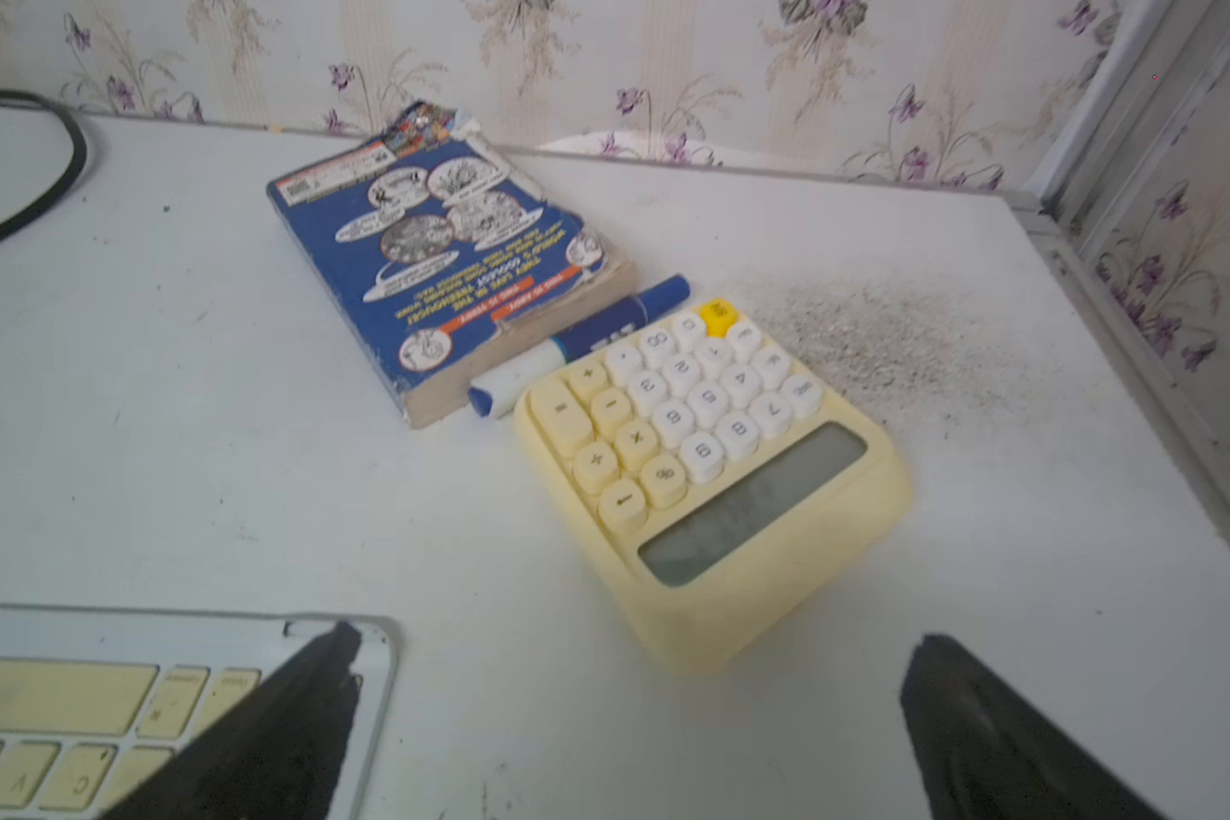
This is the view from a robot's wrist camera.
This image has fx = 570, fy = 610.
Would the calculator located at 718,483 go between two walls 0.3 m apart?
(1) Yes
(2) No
1
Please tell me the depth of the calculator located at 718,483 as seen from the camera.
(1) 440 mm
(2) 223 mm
2
